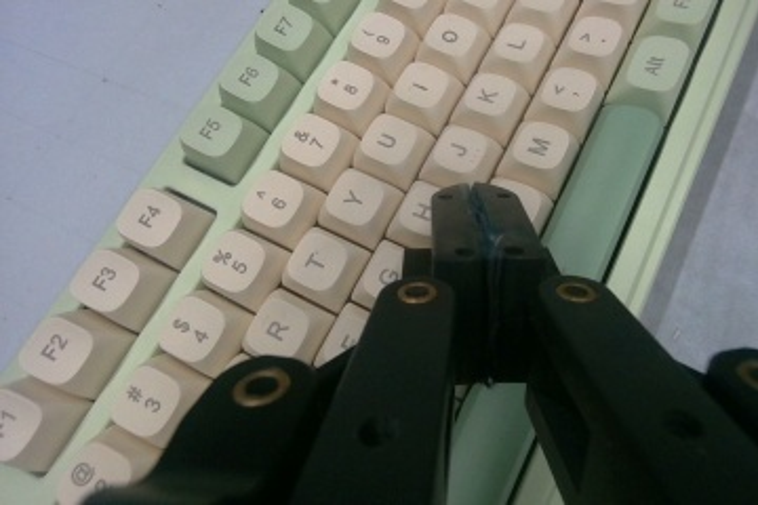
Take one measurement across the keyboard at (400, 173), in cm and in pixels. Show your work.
Actual span ≈ 18.9 cm
Edges: (68, 288), (735, 59)
Span in the image = √((735 − 68)² + (288 − 59)²) = 705 px
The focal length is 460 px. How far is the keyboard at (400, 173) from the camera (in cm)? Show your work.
Distance = focal length × actual span / span in the image = 460 × 18.9 / 705 = 12.3 cm
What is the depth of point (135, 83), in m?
0.189
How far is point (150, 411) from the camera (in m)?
0.106
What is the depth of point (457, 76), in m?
0.131
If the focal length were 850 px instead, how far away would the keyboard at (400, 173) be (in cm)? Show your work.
Distance = focal length × actual span / span in the image = 850 × 18.9 / 705 = 22.8 cm
